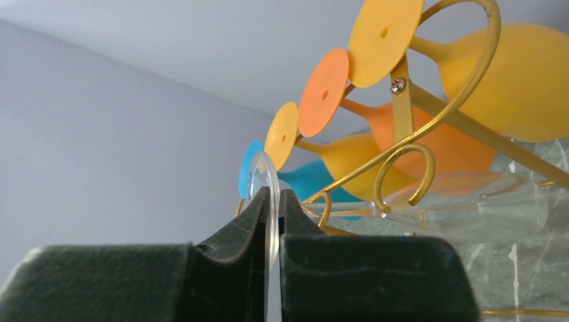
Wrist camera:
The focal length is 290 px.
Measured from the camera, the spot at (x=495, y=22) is 0.115 meters away.
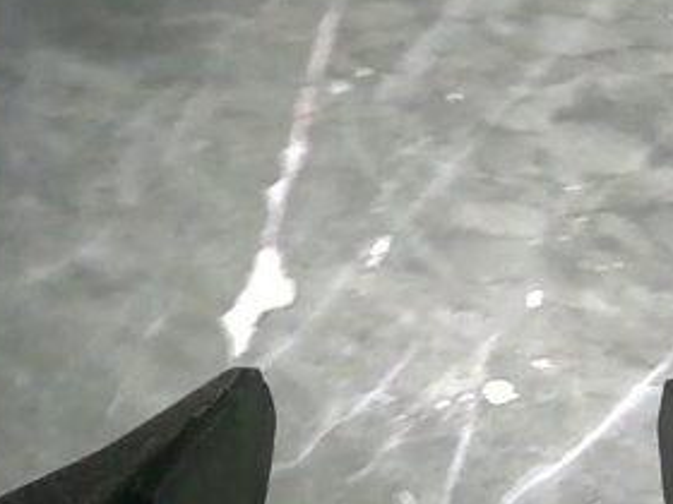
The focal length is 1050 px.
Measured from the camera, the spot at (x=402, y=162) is 0.290 meters away.
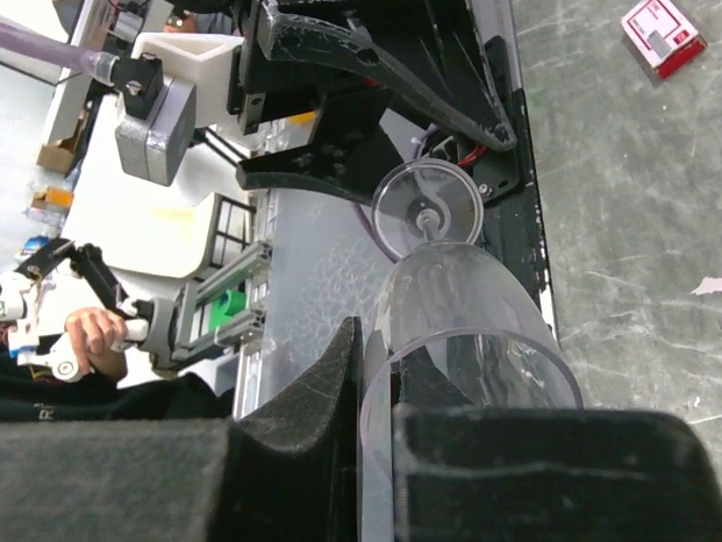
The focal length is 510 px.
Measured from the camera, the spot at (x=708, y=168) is 0.325 meters away.
